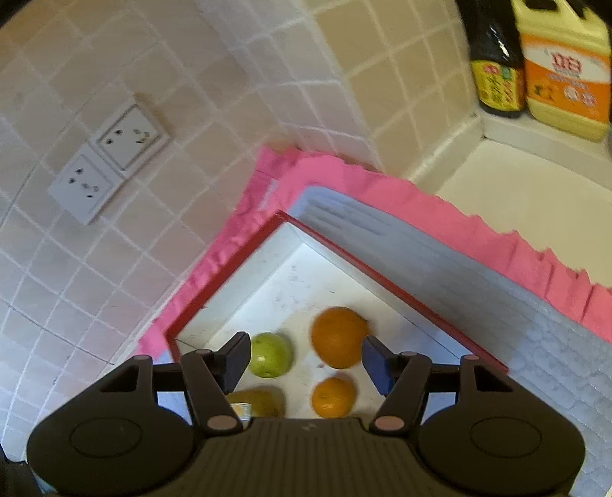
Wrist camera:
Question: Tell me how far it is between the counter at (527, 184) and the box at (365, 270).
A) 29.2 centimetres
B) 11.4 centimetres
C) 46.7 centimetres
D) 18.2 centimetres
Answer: A)

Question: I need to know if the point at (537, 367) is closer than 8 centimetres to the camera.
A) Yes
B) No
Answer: B)

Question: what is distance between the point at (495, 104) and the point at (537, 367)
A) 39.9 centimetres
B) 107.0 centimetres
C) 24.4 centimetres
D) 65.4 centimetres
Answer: A)

